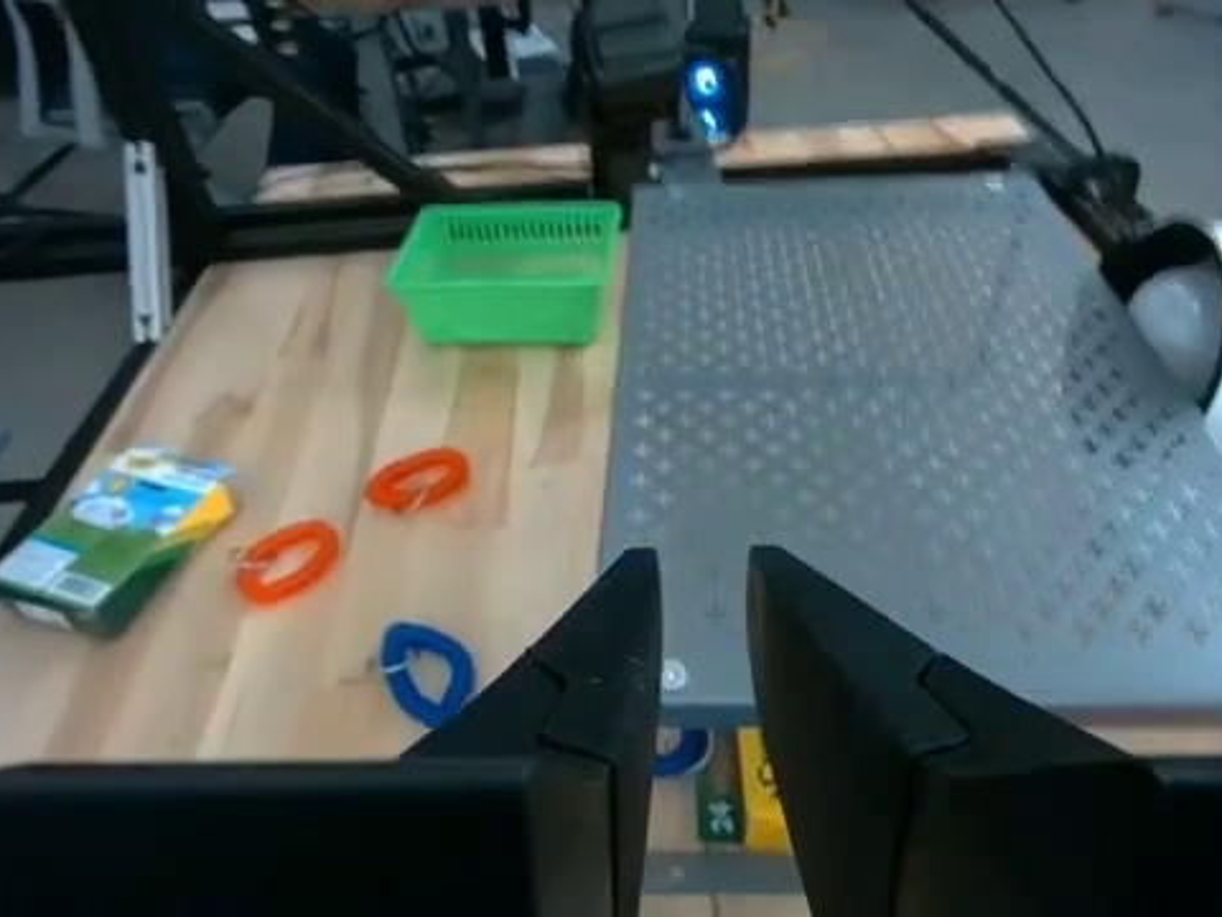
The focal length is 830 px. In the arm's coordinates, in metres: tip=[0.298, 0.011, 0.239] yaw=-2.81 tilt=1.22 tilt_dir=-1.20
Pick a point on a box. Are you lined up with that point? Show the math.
Box: pixel (80, 574)
Where the gripper would land, going straight down: below the picture
Gap right in the picture ≈ -0.315 m
Gap up in the picture ≈ 0.203 m
Picture right, in the arm's axes = (cos(yaw), sin(yaw)) = (cos(-2.81), sin(-2.81)) = (-0.946, -0.326)
Picture up, in the arm's axes = (-sin(yaw), cos(yaw)) = (0.326, -0.946)
Move = gap right × picture right + gap up × picture up = -0.315 × (-0.946, -0.326) + 0.203 × (0.326, -0.946) = (0.364, -0.089) m
Target = tip + move = (0.298, 0.011) + (0.364, -0.089) = (0.662, -0.078) m
Length of the move = √(0.364² + (-0.089)²) = 0.375 m
Lined up (within 0.02 m)? 0.375 ≥ 0.02, so no
